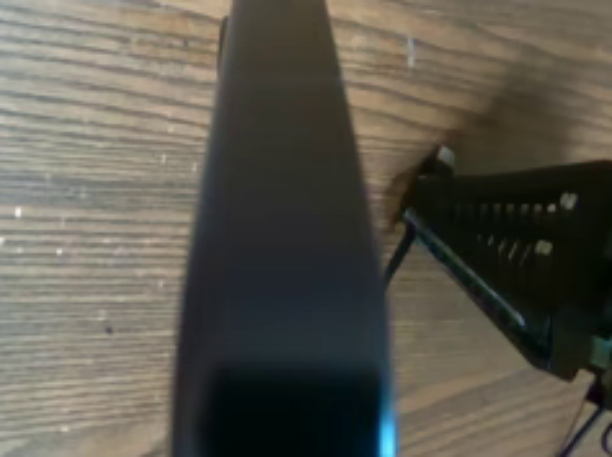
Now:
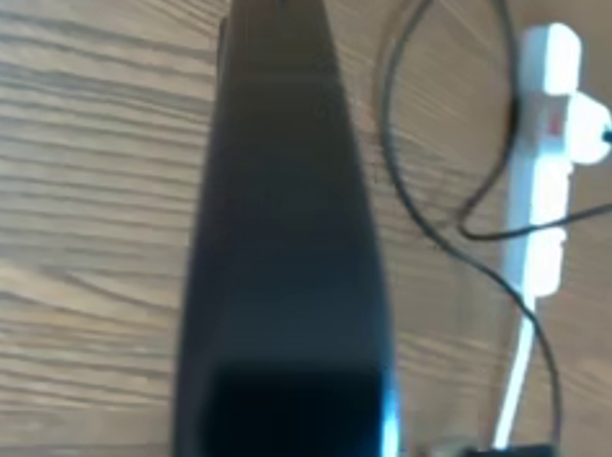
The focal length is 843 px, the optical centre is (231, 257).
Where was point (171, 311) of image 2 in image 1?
[334, 22]
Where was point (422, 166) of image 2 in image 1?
out of view
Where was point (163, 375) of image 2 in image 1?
hidden
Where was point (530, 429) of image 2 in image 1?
out of view
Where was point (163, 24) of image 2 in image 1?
out of view
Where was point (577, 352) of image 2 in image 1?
out of view
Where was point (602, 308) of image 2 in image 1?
out of view
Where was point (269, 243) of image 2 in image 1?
on the gripper
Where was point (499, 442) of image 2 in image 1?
out of view
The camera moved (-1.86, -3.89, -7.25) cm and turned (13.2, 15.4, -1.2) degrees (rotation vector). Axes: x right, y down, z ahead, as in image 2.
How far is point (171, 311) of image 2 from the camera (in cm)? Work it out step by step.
In image 1: (334, 22)
Lens distortion: small
Without the rotation = (334, 22) rotated by (-13.2, -15.4, 1.2) degrees = (108, 222)
Parallax in y = 222 - 311 = -89 px
Pixels from centre = 222 - 257 = -35 px
Depth = (focal length * move down - pixels from centre * move ahead) / parallax = (843 * (-3.89) - (-35) * (-7.25)) / (-89) = (-3279.27 - 253.75) / (-89) = -3533.02 / (-89) = 39.7 cm
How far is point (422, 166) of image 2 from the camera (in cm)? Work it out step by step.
In image 1: out of view, so can't triangulate
Estimated depth: about 55.4 cm
